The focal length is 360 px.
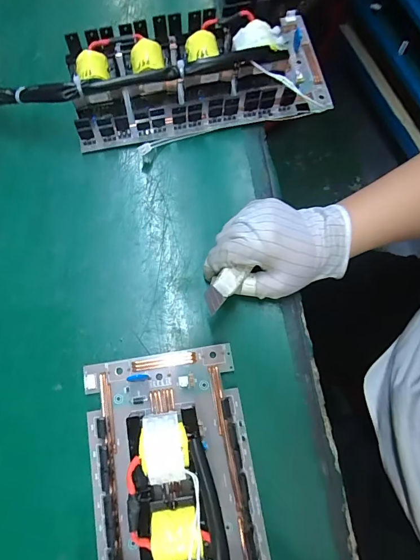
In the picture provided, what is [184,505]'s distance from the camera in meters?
0.276

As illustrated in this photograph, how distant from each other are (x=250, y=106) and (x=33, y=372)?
1.171ft

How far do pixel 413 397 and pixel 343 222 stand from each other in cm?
19.9

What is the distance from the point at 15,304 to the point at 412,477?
0.432 metres

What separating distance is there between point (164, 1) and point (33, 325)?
0.447m

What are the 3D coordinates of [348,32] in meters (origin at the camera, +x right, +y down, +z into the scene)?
(0.421, -0.763, 1.139)

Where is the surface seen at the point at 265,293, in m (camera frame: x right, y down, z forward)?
(0.049, 0.012, 0.335)

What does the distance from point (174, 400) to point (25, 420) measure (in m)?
0.139

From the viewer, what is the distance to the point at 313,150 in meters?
1.325

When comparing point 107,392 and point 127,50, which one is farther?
point 127,50

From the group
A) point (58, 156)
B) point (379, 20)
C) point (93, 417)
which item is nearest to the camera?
point (93, 417)

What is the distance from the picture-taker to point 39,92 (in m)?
0.350

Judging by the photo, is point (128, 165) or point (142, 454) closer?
point (142, 454)

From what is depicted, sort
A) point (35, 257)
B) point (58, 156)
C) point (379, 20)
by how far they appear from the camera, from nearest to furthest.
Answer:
point (35, 257) < point (58, 156) < point (379, 20)

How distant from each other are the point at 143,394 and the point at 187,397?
0.040m

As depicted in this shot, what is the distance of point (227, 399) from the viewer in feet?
1.081

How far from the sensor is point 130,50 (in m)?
0.392

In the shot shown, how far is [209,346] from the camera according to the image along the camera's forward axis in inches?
13.43

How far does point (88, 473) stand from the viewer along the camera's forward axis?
308 mm

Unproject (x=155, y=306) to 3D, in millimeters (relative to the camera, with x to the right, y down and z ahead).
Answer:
(-55, 26, 353)

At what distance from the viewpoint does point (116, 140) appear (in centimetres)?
39.5

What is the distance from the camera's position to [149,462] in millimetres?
273

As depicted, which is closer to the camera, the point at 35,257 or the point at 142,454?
the point at 142,454
